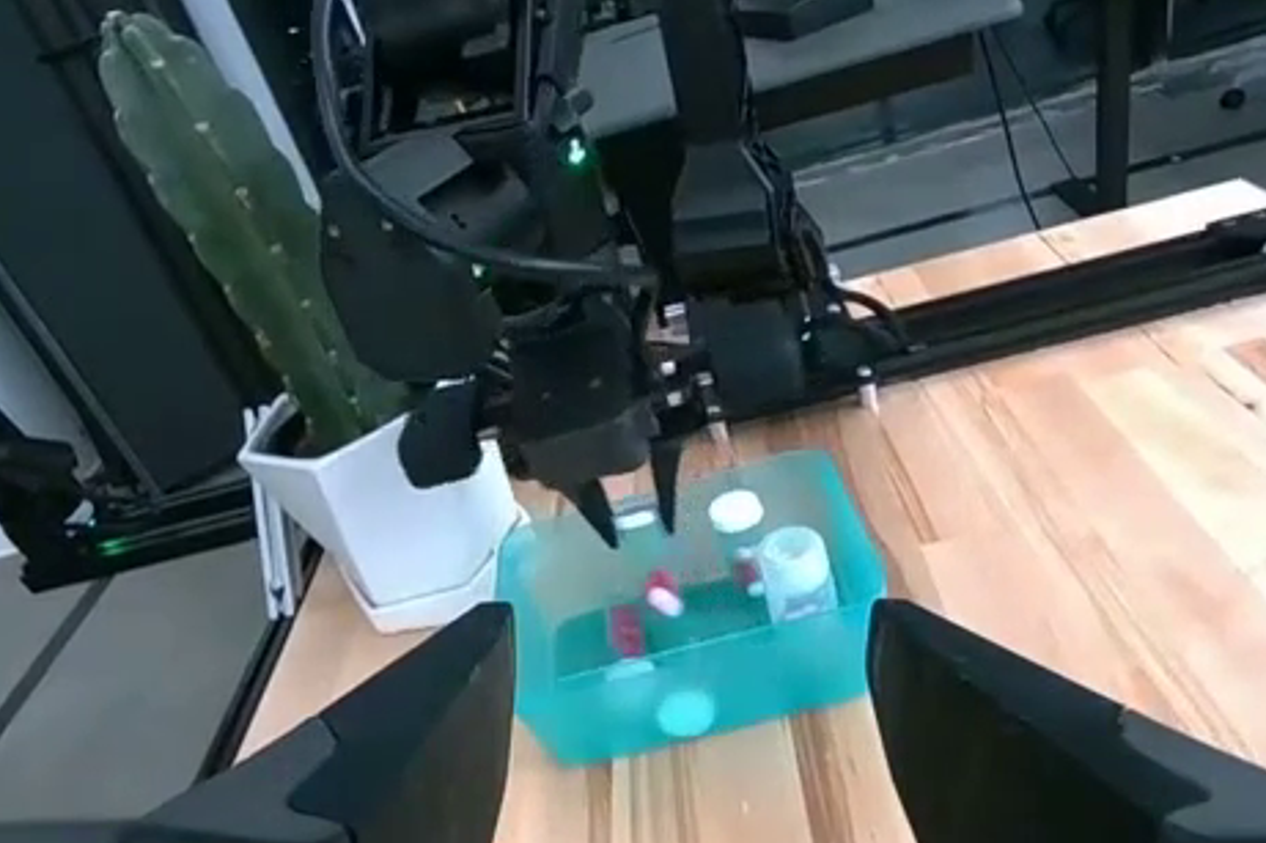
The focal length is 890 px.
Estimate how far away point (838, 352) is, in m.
0.622
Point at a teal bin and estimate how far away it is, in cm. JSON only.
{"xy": [731, 671], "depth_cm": 40.6}
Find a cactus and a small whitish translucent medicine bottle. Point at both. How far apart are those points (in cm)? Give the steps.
Cactus: pixel (196, 138), depth ~ 42.9 cm
Small whitish translucent medicine bottle: pixel (740, 512), depth ~ 45.9 cm
Offset across the image ~ 32.4 cm
Depth offset = 45.9 - 42.9 = 3.0 cm
Distance = sqrt(offset across the image**2 + depth offset**2) = sqrt(32.4**2 + 3.0**2) = 32.5 cm
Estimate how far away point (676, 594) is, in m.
0.489
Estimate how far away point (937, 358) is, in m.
0.615
